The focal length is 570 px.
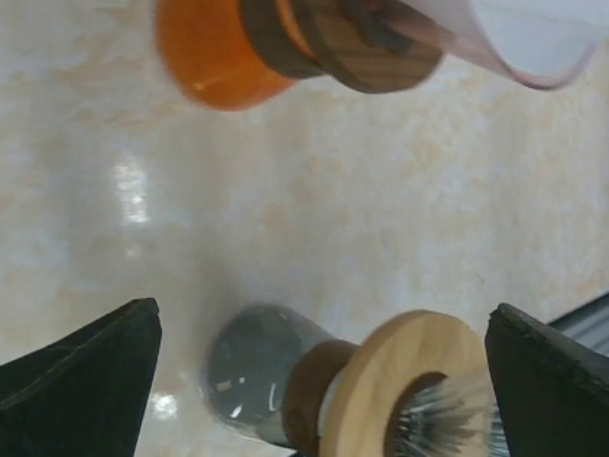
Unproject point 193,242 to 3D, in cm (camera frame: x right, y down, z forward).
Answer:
(-6.9, 0.9, 35.3)

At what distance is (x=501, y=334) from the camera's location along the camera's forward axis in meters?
0.13

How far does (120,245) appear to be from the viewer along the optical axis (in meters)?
0.33

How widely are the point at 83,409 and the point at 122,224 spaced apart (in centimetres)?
23.2

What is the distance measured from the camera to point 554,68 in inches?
7.74

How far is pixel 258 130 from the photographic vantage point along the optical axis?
380 mm

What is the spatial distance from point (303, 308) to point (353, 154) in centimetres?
12.4

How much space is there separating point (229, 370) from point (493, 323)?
0.26 metres

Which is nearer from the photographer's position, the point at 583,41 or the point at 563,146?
the point at 583,41

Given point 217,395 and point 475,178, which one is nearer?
point 217,395

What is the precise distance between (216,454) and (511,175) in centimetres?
39.6

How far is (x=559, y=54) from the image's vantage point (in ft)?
0.65

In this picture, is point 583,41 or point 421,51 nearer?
point 583,41

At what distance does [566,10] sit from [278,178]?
0.23 metres

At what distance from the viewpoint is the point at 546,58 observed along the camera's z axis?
0.19 meters

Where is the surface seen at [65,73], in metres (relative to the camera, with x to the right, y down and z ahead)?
(-0.126, -0.082, 0.301)

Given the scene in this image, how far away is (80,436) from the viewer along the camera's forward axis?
10.2cm

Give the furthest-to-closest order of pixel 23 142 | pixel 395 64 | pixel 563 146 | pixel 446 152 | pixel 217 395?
pixel 563 146 > pixel 446 152 > pixel 217 395 > pixel 23 142 > pixel 395 64

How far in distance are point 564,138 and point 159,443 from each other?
54.2cm

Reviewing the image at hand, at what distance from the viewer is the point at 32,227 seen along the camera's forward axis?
0.29 meters

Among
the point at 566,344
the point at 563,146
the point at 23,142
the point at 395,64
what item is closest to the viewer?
the point at 566,344

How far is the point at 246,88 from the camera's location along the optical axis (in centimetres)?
32.5

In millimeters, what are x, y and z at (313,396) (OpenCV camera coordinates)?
(5, 88, 293)
